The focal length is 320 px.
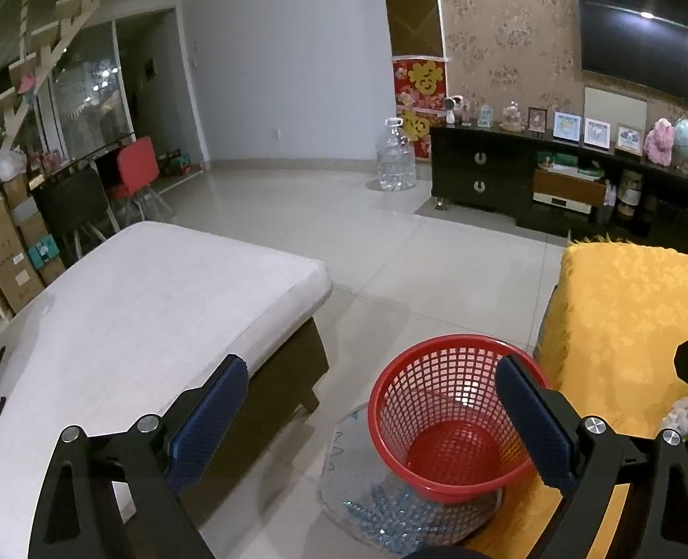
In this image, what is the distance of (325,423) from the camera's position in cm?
73.9

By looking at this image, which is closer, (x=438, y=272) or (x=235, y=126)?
(x=438, y=272)

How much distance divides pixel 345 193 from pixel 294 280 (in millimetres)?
1500

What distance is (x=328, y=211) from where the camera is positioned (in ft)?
5.709

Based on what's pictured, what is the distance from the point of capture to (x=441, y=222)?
145.5 cm

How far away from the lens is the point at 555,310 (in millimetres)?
464

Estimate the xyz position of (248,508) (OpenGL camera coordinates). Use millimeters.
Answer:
(-230, -523, -565)

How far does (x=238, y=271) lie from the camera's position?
1.804 feet

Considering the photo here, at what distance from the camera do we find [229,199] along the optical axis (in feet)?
7.318

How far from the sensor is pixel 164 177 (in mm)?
3523

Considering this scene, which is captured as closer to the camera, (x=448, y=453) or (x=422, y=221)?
(x=448, y=453)

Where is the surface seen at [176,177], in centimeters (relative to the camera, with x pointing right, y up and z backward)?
(-209.9, 123.9, -339.5)

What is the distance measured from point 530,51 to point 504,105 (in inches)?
14.52

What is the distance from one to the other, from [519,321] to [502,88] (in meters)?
1.299

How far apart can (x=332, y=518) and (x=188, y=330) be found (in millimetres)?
352

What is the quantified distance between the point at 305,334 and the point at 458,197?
1.176 metres

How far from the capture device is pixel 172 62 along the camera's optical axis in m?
2.680

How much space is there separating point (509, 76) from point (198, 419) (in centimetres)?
188.9

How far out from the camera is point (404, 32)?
142.4 cm

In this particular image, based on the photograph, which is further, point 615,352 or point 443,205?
point 443,205

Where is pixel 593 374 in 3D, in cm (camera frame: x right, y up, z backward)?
(31.1, -12.4, -29.7)

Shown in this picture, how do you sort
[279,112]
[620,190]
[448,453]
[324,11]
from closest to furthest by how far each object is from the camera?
[448,453] → [620,190] → [324,11] → [279,112]

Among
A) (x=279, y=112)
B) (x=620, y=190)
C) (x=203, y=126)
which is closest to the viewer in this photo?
(x=620, y=190)
